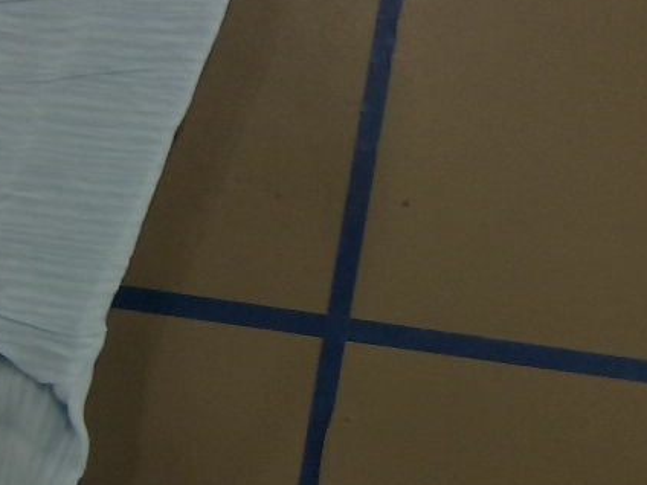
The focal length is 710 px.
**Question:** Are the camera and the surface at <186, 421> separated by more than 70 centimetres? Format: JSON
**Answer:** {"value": false}

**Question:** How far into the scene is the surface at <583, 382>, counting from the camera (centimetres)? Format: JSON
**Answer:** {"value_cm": 31.4}

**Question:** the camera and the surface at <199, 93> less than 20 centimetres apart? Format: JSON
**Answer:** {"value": false}

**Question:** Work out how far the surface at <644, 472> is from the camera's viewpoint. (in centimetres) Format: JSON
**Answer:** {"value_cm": 31.7}

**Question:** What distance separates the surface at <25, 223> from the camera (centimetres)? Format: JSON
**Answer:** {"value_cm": 27.5}

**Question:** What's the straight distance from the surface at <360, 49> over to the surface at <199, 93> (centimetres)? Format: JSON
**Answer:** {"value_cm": 7.1}

